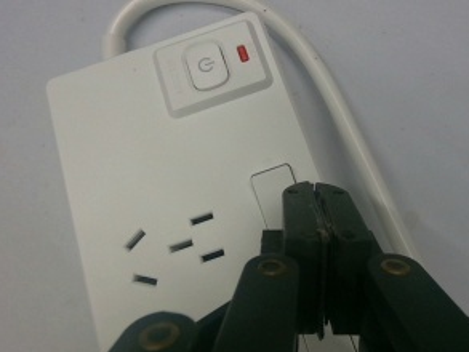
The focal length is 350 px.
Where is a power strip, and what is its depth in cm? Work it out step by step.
Pixel: (141, 192)
Edge pixels: (72, 217), (304, 137)
Apparent size = sqrt((304 - 72)**2 + (217 - 137)**2) = 245 px
True size ~ 8.3 cm
Distance = focal length * true size / apparent size = 350 * 8.3 / 245 = 11.9 cm
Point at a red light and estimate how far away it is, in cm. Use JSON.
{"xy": [244, 53], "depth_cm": 12.1}
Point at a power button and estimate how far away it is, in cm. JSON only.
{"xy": [207, 66], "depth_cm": 12.0}
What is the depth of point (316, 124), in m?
0.143
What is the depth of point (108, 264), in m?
0.113
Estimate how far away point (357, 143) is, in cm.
12.8
